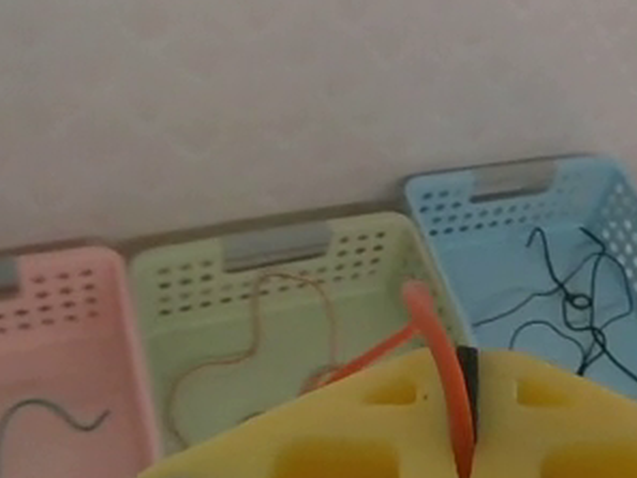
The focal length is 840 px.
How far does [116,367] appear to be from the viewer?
0.629 m

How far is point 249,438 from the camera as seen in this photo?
0.076 meters

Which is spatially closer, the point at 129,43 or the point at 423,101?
the point at 129,43

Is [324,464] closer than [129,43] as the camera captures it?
Yes

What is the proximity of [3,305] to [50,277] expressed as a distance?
1.43 inches

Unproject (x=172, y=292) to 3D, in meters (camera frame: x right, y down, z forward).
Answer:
(-0.101, 0.036, 0.631)

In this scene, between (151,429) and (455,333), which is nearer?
(151,429)

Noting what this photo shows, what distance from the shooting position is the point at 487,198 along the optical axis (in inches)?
27.96

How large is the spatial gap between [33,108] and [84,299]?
153mm

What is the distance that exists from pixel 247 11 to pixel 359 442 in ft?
1.501

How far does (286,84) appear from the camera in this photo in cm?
56.2

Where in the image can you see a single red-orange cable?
(432, 337)

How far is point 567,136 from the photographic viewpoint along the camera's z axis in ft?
2.352

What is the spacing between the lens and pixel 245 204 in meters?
0.654

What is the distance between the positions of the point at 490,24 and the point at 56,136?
11.61 inches

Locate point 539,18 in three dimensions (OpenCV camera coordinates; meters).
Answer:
(0.160, -0.160, 0.583)

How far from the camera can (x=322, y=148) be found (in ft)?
2.063

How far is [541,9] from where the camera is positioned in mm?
577
